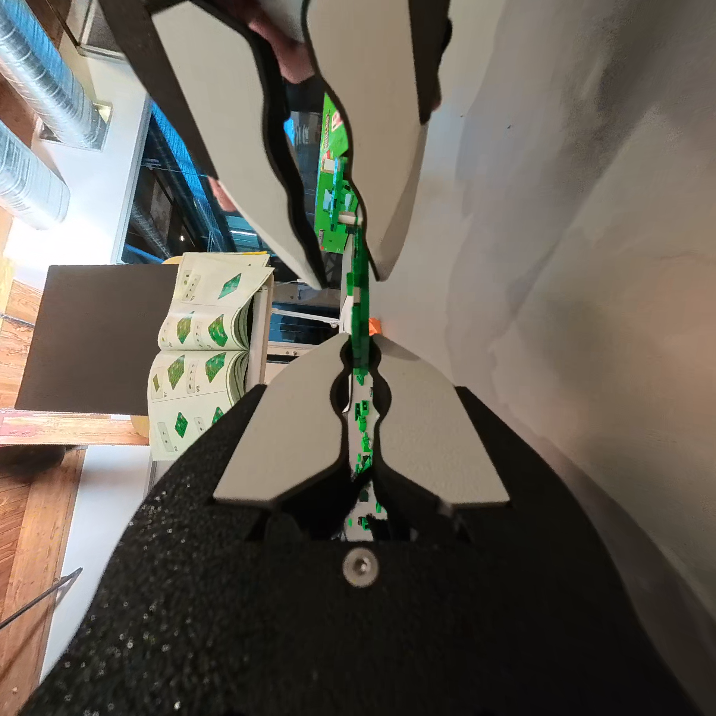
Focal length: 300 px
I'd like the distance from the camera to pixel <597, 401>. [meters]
0.087 meters.
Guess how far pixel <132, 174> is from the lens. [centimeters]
272.1 centimeters.
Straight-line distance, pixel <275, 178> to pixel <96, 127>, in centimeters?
390.8 centimeters.
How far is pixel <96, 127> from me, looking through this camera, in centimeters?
262.7 centimeters.
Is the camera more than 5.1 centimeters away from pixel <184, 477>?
Yes.
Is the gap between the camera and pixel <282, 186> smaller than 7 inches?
Yes.
